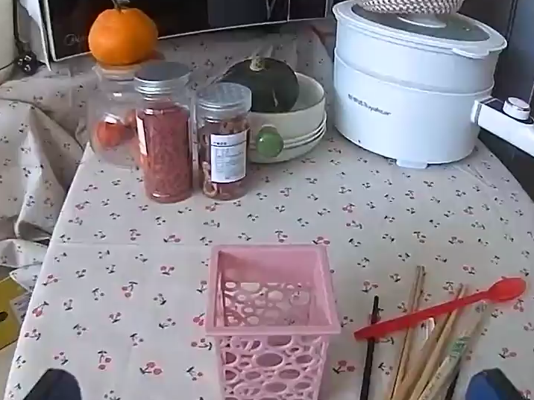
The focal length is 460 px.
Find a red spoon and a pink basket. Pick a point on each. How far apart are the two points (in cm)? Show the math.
Red spoon: at (505, 288), depth ~ 40.1 cm
Pink basket: at (281, 359), depth ~ 27.4 cm
Gap across the image ~ 22.1 cm
Depth gap = 40.1 - 27.4 = 12.7 cm
Straight-line distance = sqrt(gap across the image**2 + depth gap**2) = sqrt(22.1**2 + 12.7**2) = 25.5 cm
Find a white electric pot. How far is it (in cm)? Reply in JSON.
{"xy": [413, 80], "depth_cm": 49.1}
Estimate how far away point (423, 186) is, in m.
0.55
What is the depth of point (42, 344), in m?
0.35
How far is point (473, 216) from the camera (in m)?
0.51
